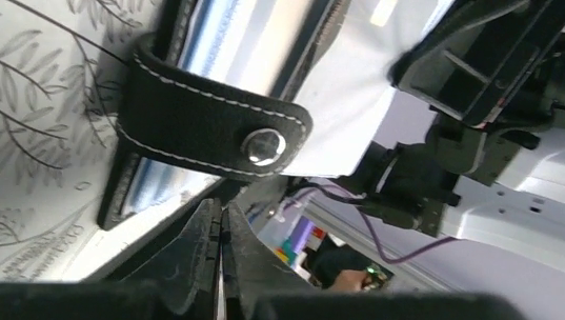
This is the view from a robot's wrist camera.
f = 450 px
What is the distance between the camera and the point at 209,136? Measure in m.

Approximately 0.100 m.

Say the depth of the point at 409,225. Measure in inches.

It's 18.5 in away.

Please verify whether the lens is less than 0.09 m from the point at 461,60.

no

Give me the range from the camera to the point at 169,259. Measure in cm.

8.8 cm or so.

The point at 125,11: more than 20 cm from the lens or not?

no

